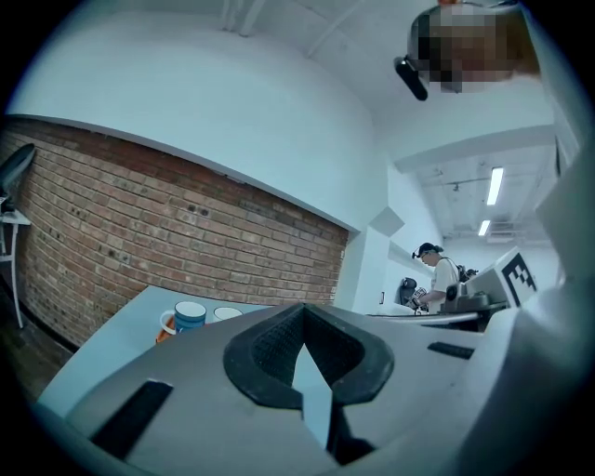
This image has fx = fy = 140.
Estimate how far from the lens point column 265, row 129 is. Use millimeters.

654 mm

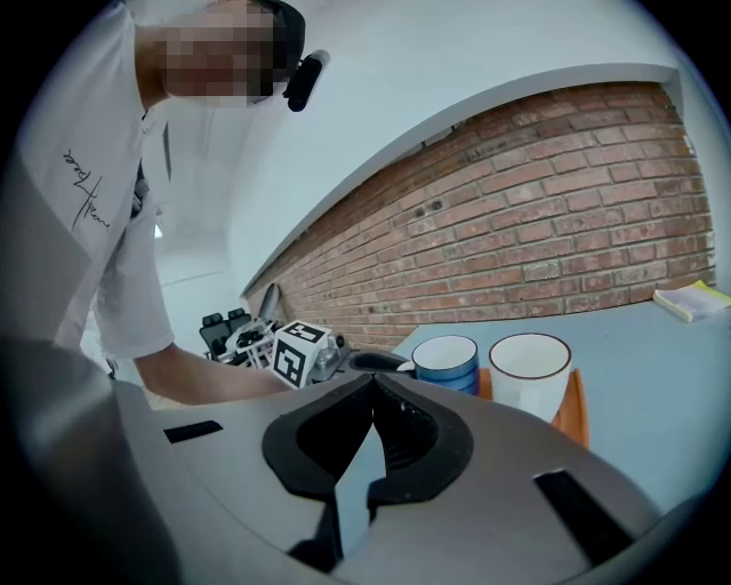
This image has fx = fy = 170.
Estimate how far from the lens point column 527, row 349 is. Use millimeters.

138 mm

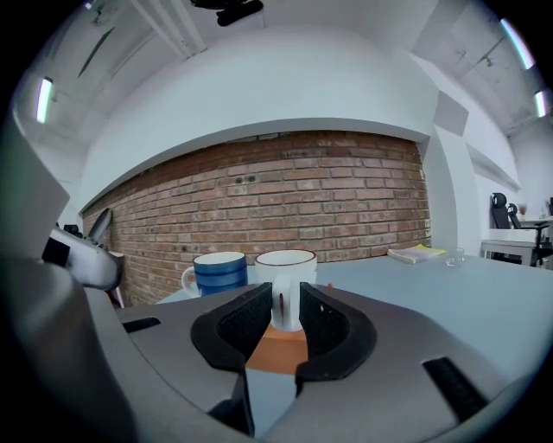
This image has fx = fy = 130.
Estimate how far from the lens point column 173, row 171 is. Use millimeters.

679 mm

